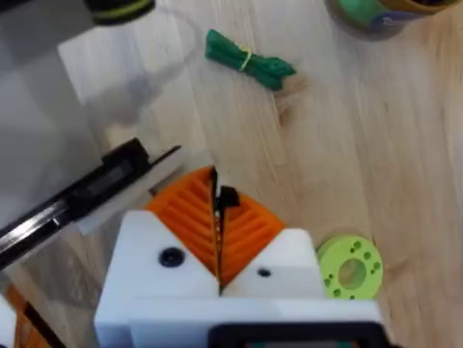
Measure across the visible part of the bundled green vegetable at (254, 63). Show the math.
Physical size ~ 9.1 cm
Opposite edges: (206, 40), (283, 77)
Size in pixels = sqrt((283 - 206)**2 + (77 - 40)**2) = 85 px
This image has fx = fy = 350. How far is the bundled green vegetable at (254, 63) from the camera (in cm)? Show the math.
Depth = focal length * physical size / size in pixels = 350 * 9.1 / 85 = 37.5 cm
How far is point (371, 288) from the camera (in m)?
0.422
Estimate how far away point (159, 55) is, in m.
0.373
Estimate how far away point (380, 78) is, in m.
0.439
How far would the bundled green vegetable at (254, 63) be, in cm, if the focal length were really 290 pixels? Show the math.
Depth = focal length * physical size / size in pixels = 290 * 9.1 / 85 = 31.0 cm
